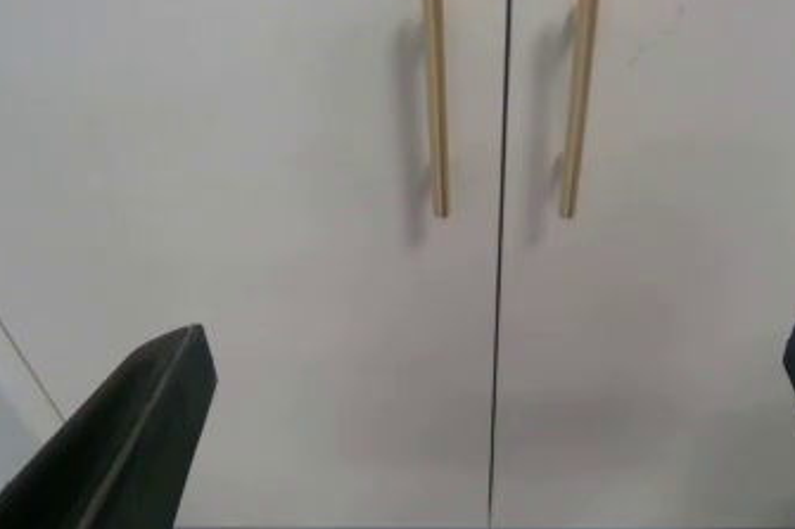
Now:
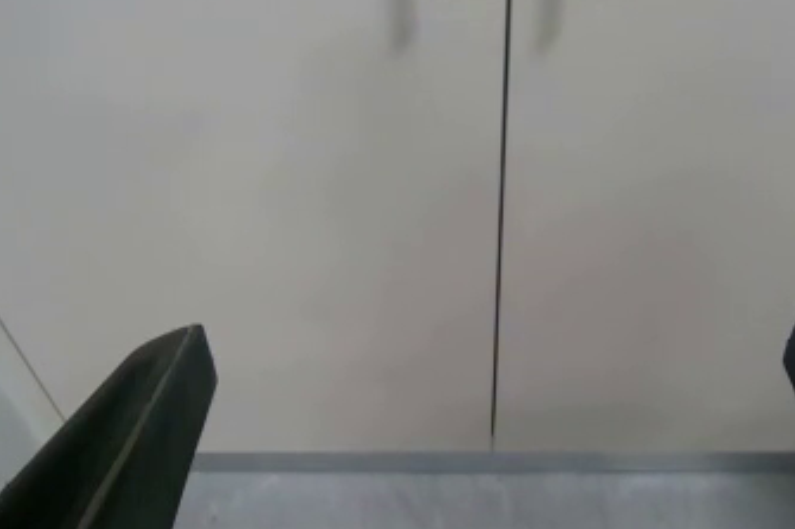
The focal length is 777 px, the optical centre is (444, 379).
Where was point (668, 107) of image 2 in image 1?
[633, 285]
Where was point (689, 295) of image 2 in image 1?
[656, 413]
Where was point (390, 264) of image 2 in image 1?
[404, 392]
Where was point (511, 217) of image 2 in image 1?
[506, 359]
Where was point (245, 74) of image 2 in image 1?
[290, 264]
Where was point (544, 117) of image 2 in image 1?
[533, 292]
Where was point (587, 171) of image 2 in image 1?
[568, 328]
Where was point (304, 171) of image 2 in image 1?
[335, 328]
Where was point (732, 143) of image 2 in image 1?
[687, 309]
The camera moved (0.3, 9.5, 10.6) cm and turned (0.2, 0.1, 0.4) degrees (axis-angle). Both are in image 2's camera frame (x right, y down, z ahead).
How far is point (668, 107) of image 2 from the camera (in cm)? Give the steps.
Match in image 1: (633, 285)
Lens distortion: small
Without the rotation = (633, 285) rotated by (-0.2, -0.1, -0.4) degrees = (631, 286)
Shift in y = 286 - 107 = 179 px
Pixels from centre = 286 - 379 = -93 px
Depth = (focal length · move down - pixels from centre · move ahead) / shift = (777 · 9.5 - (-93) · 10.6) / 179 = (7381.5 - (-985.8)) / 179 = 8367.3 / 179 = 46.7 cm
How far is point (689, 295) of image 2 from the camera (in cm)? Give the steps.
Match in image 1: (656, 413)
Lens distortion: small
Without the rotation = (656, 413) rotated by (-0.2, -0.1, -0.4) degrees = (655, 414)
Shift in y = 414 - 295 = 119 px
Pixels from centre = 414 - 379 = 35 px
Depth = (focal length · move down - pixels from centre · move ahead) / shift = (777 · 9.5 - 35 · 10.6) / 119 = (7381.5 - 371) / 119 = 7010.5 / 119 = 58.9 cm
